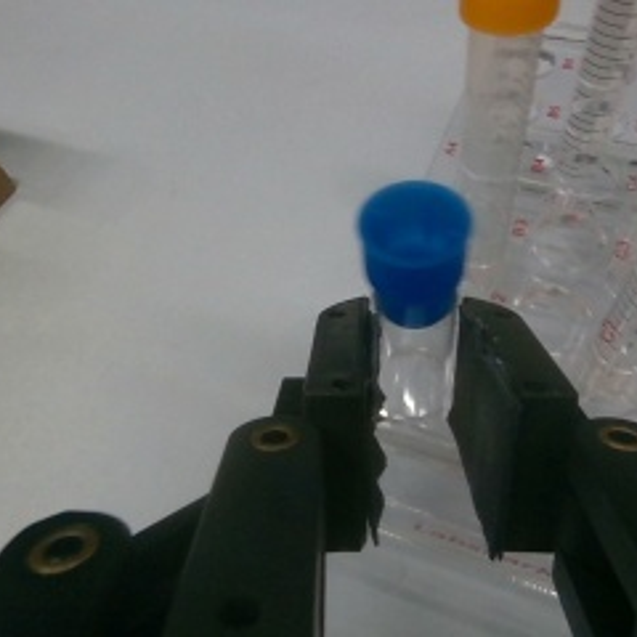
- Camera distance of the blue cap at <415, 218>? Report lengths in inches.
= 3
